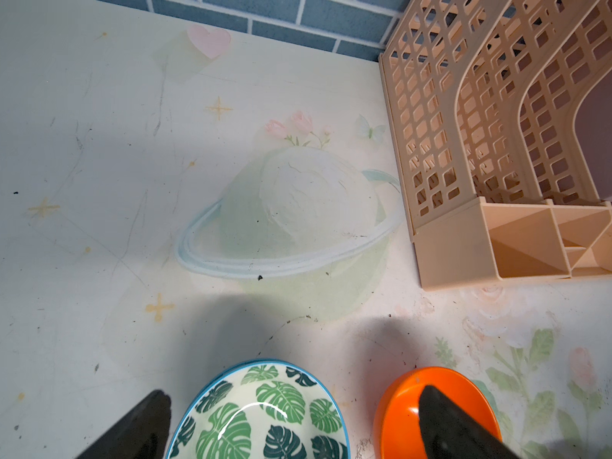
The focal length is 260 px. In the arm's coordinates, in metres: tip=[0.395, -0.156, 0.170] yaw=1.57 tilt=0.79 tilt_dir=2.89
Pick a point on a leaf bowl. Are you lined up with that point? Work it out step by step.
Leaf bowl: at (259, 413)
Going straight down, the gripper lands at: (262, 357)
Offset right in the image: about 0.005 m
Offset up in the image: about -0.044 m
Image right, in the arm's axes = (cos(yaw), sin(yaw)) = (cos(1.57), sin(1.57)) = (0.001, 1.000)
Image up, in the arm's axes = (-sin(yaw), cos(yaw)) = (-1.000, 0.001)
Move = offset right * image right + offset up * image up = 0.005 * (0.001, 1.000) + (-0.044) * (-1.000, 0.001) = (0.044, 0.005) m
Target = tip + move = (0.395, -0.156) + (0.044, 0.005) = (0.439, -0.151) m
Distance to move = sqrt(0.044^2 + 0.005^2) = 0.044 m
Lined up (within 0.02 m)? 0.044 >= 0.02, so no
